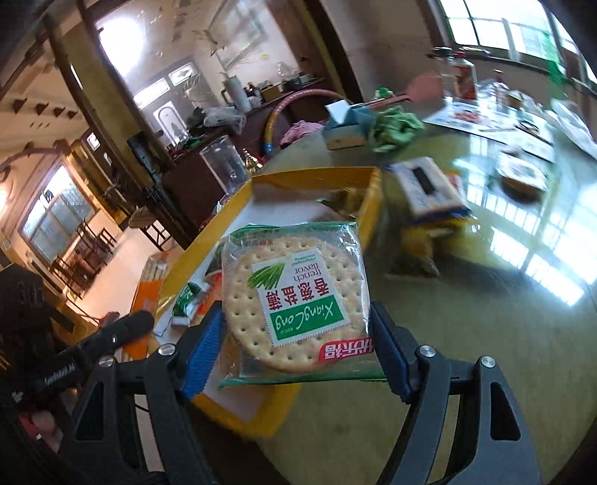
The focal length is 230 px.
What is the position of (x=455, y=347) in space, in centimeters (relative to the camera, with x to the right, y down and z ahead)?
(14.4, 9.2, 15.6)

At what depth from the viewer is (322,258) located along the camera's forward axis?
0.393ft

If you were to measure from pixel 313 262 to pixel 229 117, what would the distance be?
4.393ft

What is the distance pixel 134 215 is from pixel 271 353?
2346 mm

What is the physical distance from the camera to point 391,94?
1.872 ft

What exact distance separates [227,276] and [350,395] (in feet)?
0.505

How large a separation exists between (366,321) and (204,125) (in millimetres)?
1399

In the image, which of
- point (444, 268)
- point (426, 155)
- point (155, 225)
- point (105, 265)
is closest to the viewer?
point (444, 268)

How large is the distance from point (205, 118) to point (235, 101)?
0.208 meters

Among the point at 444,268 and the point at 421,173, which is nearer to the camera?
the point at 444,268

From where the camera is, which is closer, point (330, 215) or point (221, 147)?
point (330, 215)

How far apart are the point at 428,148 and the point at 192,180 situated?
118.9cm

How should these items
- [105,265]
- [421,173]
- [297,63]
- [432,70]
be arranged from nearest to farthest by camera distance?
[421,173]
[432,70]
[297,63]
[105,265]

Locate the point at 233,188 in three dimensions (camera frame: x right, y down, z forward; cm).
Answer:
(-15.0, -13.9, 52.7)

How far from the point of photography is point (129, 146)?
0.962m

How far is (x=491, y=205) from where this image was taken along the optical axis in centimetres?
20.7

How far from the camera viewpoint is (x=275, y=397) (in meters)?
0.132

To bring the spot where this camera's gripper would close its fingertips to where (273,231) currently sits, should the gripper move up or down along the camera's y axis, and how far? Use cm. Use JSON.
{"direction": "up", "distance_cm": 4.5}

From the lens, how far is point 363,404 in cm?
15.9

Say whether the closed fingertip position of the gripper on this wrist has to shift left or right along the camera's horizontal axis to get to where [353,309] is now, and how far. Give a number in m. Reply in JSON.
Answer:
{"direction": "right", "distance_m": 0.026}

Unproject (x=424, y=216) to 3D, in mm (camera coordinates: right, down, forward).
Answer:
(122, -28, 194)

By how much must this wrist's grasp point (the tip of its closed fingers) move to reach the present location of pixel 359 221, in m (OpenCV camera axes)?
(0.059, -0.060, 0.084)

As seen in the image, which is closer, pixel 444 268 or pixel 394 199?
pixel 444 268

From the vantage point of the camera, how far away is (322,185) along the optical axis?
0.333 meters

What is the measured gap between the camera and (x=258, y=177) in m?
0.380

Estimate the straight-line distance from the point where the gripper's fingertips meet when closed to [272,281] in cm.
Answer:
2.8

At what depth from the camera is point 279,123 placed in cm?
128.3
